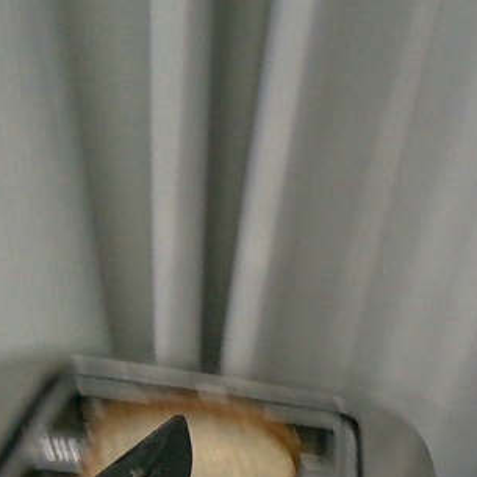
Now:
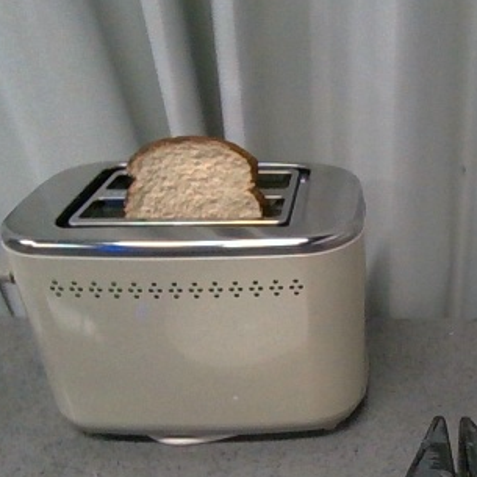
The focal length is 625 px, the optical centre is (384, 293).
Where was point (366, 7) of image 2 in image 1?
[466, 194]
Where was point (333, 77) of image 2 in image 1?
[391, 258]
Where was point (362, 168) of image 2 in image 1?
[403, 375]
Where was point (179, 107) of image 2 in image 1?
[173, 272]
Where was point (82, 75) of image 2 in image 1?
[38, 213]
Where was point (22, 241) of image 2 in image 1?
out of view
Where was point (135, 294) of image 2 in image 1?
out of view
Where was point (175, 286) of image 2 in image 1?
out of view
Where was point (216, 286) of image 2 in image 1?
out of view
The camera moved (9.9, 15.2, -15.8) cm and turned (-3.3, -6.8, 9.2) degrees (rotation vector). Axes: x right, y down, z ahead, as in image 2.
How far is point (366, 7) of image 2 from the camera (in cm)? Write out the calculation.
In image 1: (466, 194)
Lens distortion: small
Without the rotation = (466, 194) rotated by (3.3, 6.8, -9.2) degrees = (524, 136)
Shift in x = 524 - 366 = 158 px
Pixels from centre = 524 - 384 = 140 px
Depth = (focal length · move right - pixels from centre · move ahead) / shift = (625 · 9.9 - 140 · (-15.8)) / 158 = (6187.5 - (-2212)) / 158 = 8399.5 / 158 = 53.2 cm
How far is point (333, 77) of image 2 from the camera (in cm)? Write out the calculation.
In image 1: (391, 258)
Lens distortion: small
Without the rotation = (391, 258) rotated by (3.3, 6.8, -9.2) degrees = (457, 215)
Shift in y = 215 - 77 = 138 px
Pixels from centre = 215 - 293 = -78 px
Depth = (focal length · move down - pixels from centre · move ahead) / shift = (625 · 15.2 - (-78) · (-15.8)) / 138 = (9500 - 1232.4) / 138 = 8267.6 / 138 = 59.9 cm
